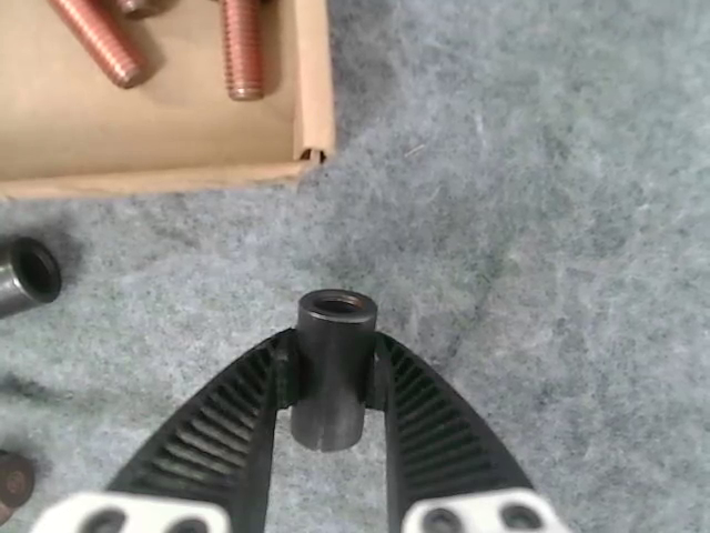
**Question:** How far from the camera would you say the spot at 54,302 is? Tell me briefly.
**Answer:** The depth is 14 cm.

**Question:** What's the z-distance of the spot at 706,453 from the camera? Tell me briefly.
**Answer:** Somewhere near 14 cm.

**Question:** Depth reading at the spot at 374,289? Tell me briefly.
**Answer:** I'd estimate 14 cm.

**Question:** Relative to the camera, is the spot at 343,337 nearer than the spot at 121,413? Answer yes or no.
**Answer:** Yes

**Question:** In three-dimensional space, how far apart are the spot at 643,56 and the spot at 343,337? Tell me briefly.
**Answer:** 11 cm or so.

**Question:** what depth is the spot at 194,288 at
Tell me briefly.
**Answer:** About 14 cm.

